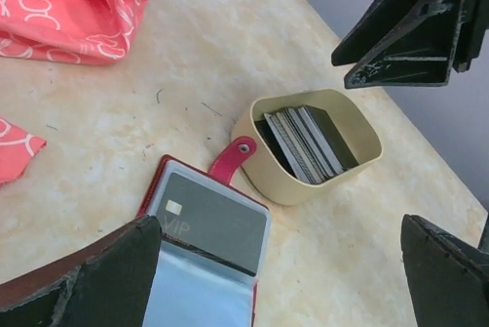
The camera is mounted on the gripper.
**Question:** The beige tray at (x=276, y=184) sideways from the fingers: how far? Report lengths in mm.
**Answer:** left: 3 mm

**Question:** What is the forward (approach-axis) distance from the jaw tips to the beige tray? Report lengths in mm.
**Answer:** 154 mm

